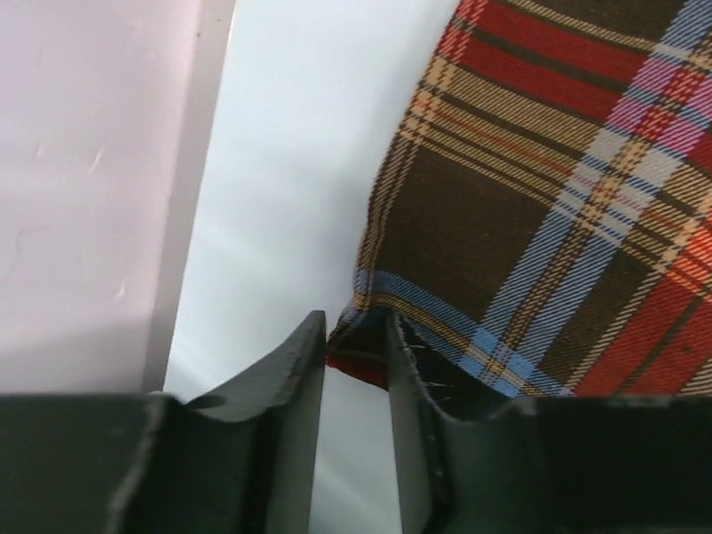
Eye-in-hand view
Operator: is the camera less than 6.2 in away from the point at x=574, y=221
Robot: Yep.
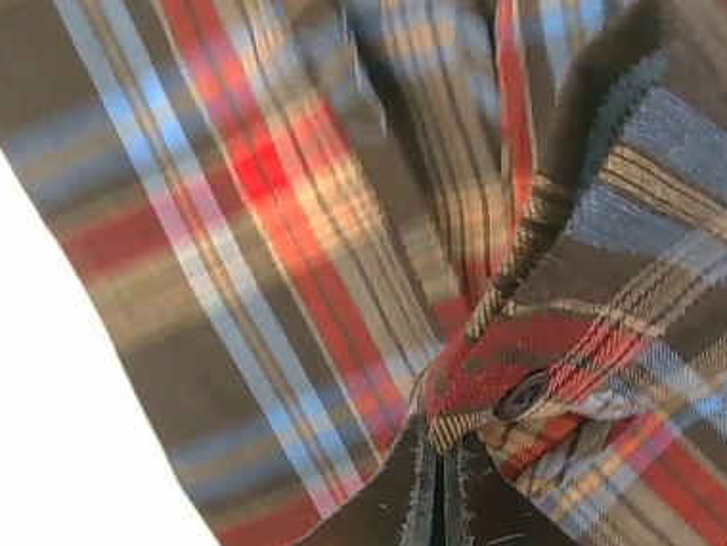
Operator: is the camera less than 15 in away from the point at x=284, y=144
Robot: Yep.
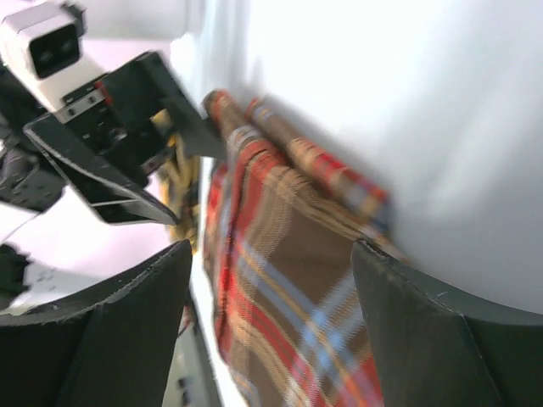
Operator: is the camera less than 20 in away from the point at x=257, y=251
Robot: Yep.
